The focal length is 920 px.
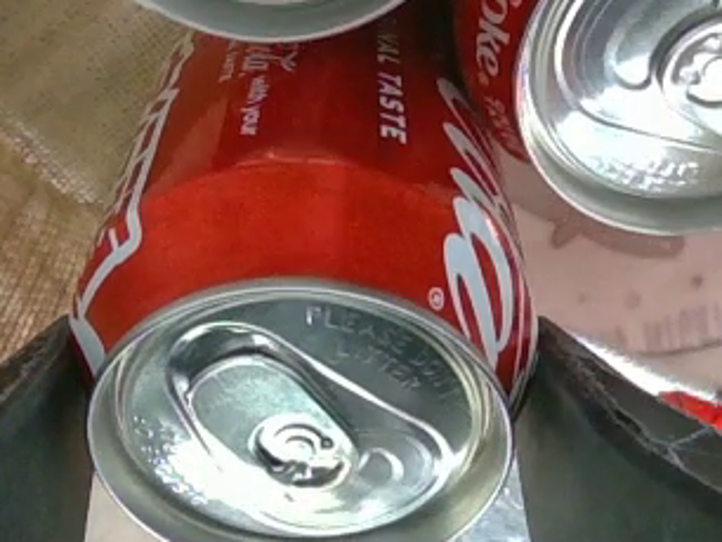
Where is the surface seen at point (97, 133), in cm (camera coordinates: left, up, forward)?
(7.4, 3.9, 25.6)

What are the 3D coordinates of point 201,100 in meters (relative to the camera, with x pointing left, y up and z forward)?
(0.023, 0.025, 0.133)

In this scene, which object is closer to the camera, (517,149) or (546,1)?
(546,1)

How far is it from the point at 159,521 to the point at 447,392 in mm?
44

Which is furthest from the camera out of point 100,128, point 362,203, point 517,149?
point 100,128

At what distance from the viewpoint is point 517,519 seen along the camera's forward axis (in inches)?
15.02

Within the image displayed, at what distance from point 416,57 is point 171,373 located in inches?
2.49

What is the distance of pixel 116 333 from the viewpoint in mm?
112

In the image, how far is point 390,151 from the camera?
120 millimetres

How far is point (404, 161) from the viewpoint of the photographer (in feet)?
0.394

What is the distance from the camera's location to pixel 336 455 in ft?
0.400

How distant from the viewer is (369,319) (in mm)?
109

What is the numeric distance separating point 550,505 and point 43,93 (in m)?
0.184

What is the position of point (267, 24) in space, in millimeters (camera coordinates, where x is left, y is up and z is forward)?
(12, 31, 116)

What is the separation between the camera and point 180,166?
4.74 inches

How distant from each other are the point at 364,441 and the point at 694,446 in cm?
4.3

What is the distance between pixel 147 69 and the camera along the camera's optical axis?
0.801 feet

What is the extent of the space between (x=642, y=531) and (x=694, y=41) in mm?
64

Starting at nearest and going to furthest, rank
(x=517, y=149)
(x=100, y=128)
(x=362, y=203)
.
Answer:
(x=362, y=203) < (x=517, y=149) < (x=100, y=128)

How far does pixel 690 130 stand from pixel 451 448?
54 mm

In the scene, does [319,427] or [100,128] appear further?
[100,128]

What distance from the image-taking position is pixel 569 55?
0.395 ft
